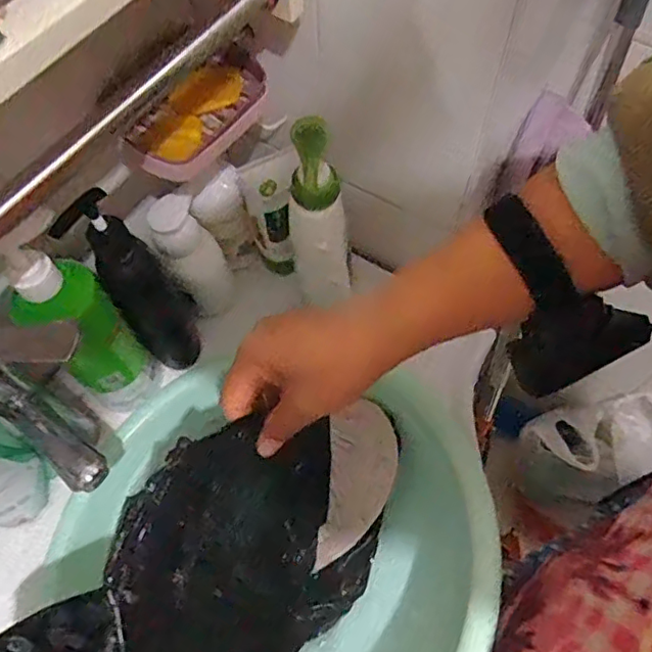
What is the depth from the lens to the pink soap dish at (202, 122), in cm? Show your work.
Edge pixels: (131, 168), (250, 54)
Real size parallel to the image plane ≈ 12.4 cm
Apparent size = √((250 − 131)² + (168 − 54)²) = 165 px
Focal length ≈ 590 px
Distance from the camera = focal length × real size / apparent size = 590 × 12.4 / 165 = 44.3 cm
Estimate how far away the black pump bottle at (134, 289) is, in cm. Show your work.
Edge pixels: (70, 205), (198, 358)
Real size parallel to the image plane ≈ 16.7 cm
Apparent size = √((198 − 70)² + (358 − 205)²) = 199 px
Distance from the camera = focal length × real size / apparent size = 590 × 16.7 / 199 = 49.5 cm
